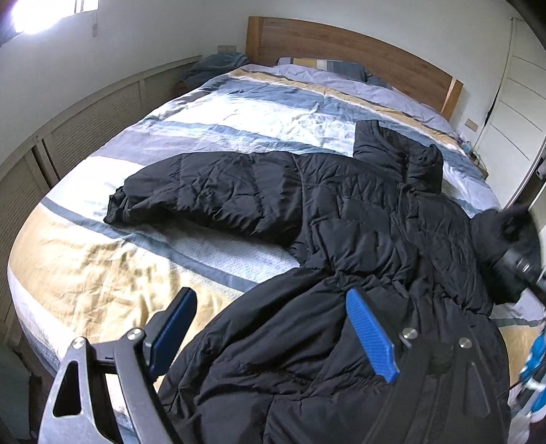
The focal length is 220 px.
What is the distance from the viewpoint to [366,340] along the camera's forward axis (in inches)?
3.23

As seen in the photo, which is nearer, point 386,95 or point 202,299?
point 202,299

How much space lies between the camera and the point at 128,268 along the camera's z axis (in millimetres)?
281

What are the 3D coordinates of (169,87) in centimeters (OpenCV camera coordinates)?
(-82.3, -108.9, 137.0)

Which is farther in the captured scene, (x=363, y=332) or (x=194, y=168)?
(x=194, y=168)

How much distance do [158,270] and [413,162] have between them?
631 mm

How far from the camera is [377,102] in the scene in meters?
1.181

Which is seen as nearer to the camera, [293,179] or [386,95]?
[293,179]

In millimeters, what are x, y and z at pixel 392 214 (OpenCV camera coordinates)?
(249, -18, 409)

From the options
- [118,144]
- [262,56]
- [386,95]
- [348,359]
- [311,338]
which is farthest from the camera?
[262,56]

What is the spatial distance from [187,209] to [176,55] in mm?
1726

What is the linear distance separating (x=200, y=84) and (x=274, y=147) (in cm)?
133.8

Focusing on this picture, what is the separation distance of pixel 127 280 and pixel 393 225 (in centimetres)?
46.8

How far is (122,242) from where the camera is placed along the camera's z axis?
0.303 metres

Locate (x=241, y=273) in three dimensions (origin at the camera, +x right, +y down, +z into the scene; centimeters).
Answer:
(-4.5, 7.3, 30.5)

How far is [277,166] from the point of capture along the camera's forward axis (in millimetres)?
411

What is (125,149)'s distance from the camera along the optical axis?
481 mm

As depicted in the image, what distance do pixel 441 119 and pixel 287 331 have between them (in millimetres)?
1810

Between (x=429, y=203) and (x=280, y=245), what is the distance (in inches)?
14.92

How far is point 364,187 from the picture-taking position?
42.3 centimetres

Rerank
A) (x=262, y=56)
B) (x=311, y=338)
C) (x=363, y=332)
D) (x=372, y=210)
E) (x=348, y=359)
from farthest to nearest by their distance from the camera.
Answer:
(x=262, y=56), (x=372, y=210), (x=311, y=338), (x=348, y=359), (x=363, y=332)

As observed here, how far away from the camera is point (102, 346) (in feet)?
0.186

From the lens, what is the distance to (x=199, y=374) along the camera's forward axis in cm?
18.0
